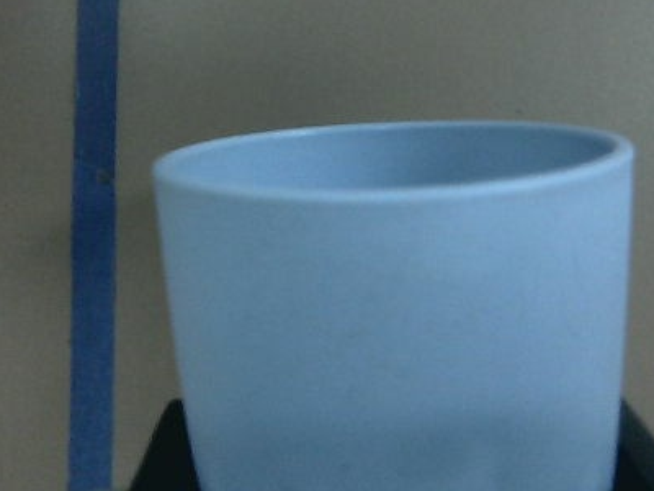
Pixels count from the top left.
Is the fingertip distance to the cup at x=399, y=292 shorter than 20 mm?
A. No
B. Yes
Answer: A
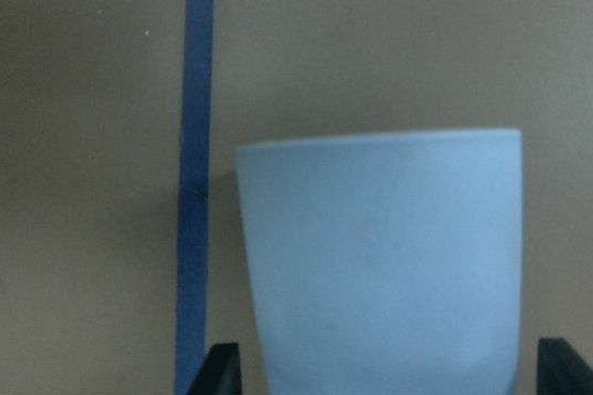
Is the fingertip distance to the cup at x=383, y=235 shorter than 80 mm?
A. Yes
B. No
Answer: A
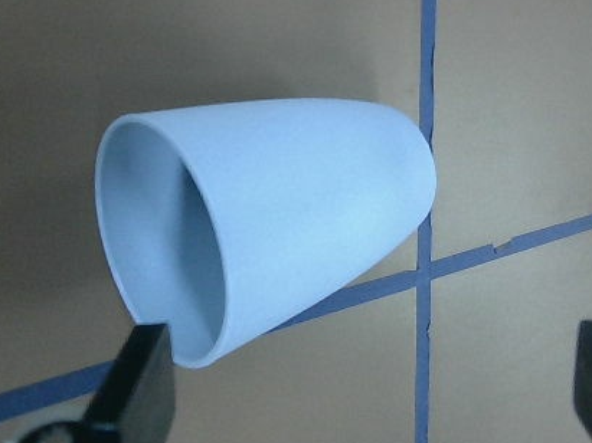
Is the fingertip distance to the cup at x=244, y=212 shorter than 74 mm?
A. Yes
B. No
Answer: A
